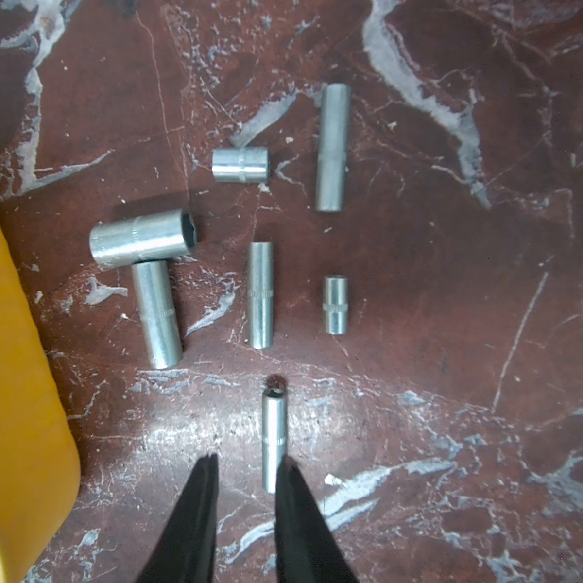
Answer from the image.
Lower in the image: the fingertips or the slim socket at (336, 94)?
The fingertips

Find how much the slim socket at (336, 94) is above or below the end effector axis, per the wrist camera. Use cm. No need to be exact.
up 9

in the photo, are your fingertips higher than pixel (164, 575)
Yes

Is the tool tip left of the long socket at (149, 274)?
No

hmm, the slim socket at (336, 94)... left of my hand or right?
right

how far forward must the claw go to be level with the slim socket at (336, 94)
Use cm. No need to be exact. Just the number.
9

